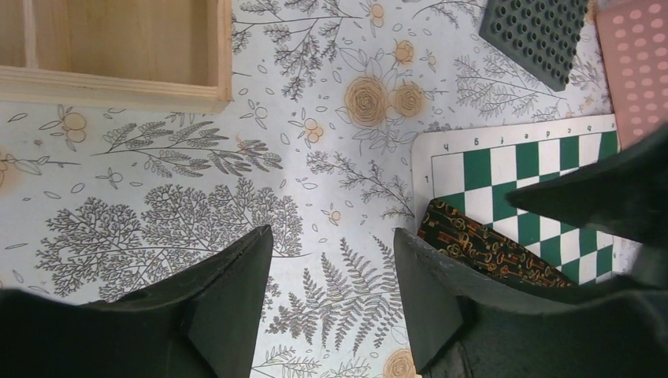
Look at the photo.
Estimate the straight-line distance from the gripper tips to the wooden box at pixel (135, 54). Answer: 0.158 m
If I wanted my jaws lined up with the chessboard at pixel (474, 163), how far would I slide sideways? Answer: 0.134 m right
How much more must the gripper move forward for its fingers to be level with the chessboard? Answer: 0.146 m
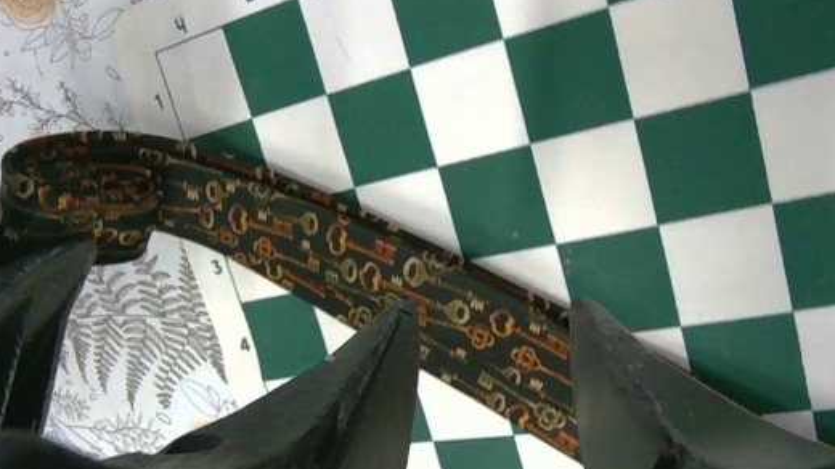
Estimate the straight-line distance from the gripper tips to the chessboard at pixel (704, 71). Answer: 0.118 m
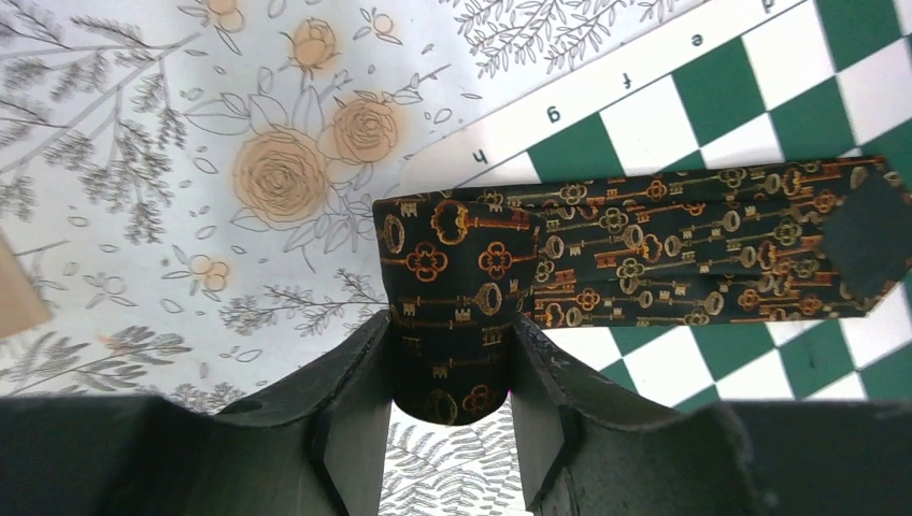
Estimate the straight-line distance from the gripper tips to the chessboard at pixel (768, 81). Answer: 0.189 m
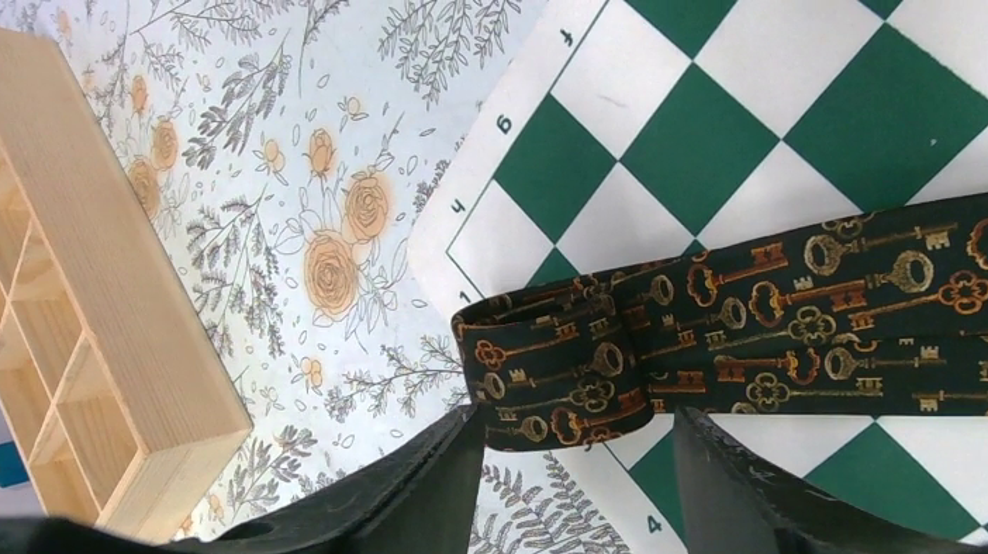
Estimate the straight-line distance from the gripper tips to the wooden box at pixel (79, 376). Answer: 0.334 m
